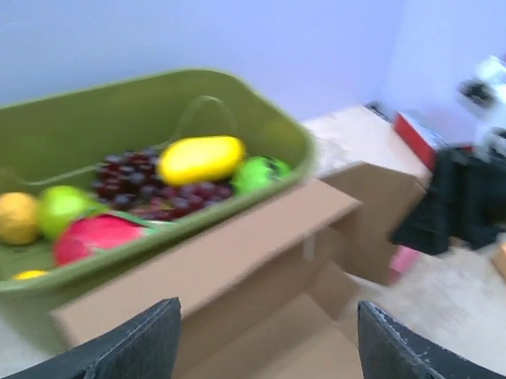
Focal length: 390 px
Asked which side of the yellow mango-shaped fruit near (206,158) the green apple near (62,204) is on, which answer would be the truth, right or left? Return JSON.
=> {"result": "left"}
If the box drawn around the green apple is expanded until it covers the yellow mango-shaped fruit near (206,158) too, which vertical edge of the box stays where it was, the right or left one? Return JSON.
=> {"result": "left"}
